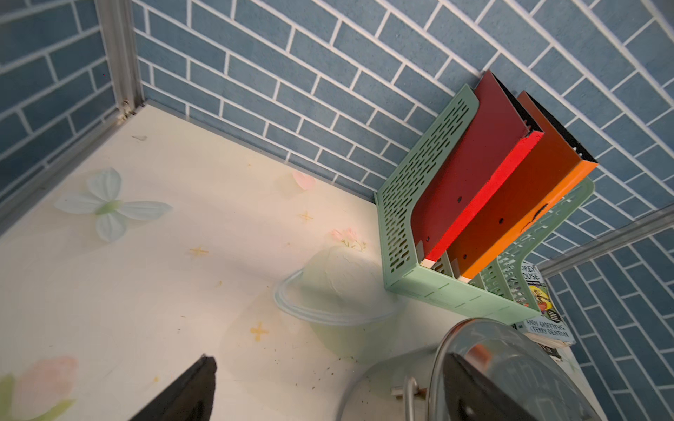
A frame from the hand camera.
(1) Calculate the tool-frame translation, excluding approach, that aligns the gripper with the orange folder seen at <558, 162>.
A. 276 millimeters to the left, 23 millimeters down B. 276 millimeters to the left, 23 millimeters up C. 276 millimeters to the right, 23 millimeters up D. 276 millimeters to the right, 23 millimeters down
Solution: C
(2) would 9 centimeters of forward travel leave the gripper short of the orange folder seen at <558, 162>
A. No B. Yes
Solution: B
